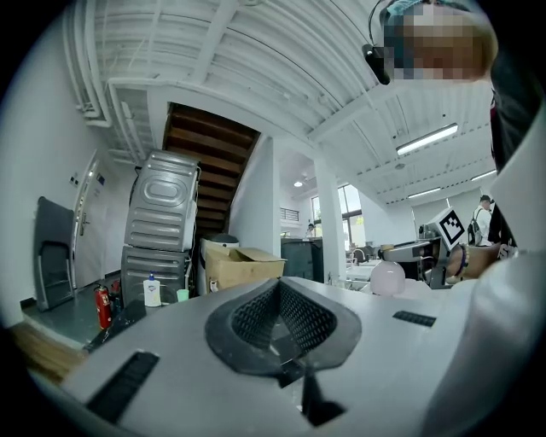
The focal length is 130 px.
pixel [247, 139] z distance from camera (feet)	5.5
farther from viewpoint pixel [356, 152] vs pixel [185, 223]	pixel [356, 152]
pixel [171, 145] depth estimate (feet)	4.6
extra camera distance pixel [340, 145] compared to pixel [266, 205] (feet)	1.6
